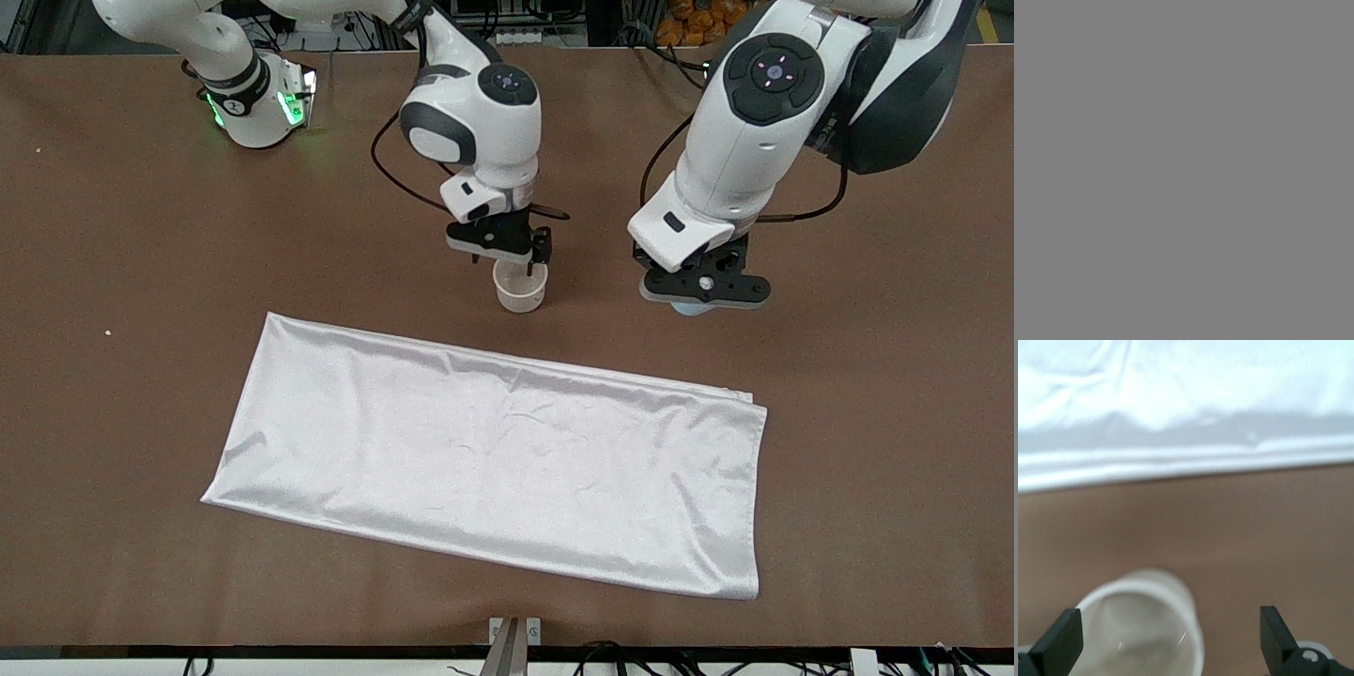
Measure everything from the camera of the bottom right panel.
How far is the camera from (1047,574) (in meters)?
0.29

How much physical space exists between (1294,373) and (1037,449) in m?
0.26

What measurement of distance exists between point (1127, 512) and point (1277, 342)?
0.22 meters

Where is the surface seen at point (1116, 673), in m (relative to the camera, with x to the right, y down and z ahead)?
(-0.061, 0.147, 0.271)

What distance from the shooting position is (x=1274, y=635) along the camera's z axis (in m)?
0.12

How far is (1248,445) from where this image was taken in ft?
0.92

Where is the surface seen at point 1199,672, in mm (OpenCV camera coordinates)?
(11, 140, 258)

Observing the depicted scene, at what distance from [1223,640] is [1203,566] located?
0.07 metres

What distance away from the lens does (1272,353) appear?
28.9 cm

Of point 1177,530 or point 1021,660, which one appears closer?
point 1021,660

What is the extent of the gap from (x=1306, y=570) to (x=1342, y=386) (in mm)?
178

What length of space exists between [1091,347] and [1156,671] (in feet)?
1.03

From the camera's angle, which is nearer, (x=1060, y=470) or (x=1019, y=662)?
(x=1019, y=662)

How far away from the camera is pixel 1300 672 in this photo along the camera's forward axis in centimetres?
9.5

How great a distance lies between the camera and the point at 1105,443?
289 mm

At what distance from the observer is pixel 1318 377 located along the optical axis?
28.3 cm

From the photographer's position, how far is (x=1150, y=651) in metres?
0.28

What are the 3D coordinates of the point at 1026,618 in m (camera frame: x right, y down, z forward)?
(-0.150, 0.104, 0.286)

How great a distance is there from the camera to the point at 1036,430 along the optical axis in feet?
0.95

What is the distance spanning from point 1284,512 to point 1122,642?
19.2cm

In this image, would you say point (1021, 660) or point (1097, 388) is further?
point (1097, 388)
